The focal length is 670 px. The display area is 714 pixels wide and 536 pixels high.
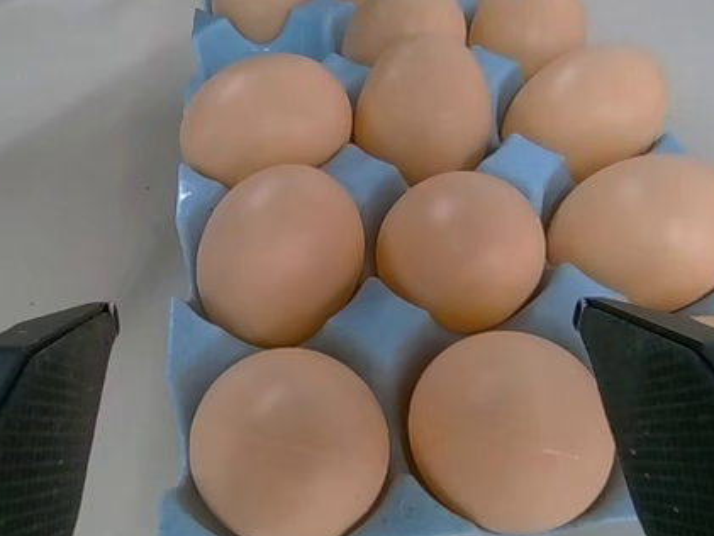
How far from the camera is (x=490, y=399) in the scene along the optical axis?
0.397 ft

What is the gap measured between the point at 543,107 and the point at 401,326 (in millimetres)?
85

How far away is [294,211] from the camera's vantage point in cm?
14.5

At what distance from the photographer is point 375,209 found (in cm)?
16.4

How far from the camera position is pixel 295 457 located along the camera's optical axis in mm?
112

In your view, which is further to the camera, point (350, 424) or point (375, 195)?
point (375, 195)

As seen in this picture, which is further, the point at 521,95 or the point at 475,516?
the point at 521,95

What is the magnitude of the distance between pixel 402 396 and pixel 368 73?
10.9 cm

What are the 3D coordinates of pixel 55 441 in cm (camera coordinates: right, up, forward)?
(-3.5, -2.0, 7.5)

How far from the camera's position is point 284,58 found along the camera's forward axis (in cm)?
17.9

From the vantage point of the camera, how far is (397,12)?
0.693ft

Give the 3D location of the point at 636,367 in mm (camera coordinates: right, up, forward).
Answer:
(36, -13, 88)

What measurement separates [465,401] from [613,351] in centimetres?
3.4

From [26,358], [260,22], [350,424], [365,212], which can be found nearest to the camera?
[26,358]

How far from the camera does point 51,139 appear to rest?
9.33 inches

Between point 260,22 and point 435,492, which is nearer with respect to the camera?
point 435,492

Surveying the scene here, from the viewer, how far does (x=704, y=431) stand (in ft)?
0.24

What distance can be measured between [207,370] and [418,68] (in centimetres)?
10.0

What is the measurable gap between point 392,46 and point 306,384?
113 millimetres

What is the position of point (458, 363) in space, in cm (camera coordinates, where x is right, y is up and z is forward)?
(1.9, -1.8, 12.9)

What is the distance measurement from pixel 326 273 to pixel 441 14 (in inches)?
4.39

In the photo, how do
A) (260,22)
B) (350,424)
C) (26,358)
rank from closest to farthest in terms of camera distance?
(26,358), (350,424), (260,22)

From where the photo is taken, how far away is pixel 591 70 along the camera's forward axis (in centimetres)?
18.6
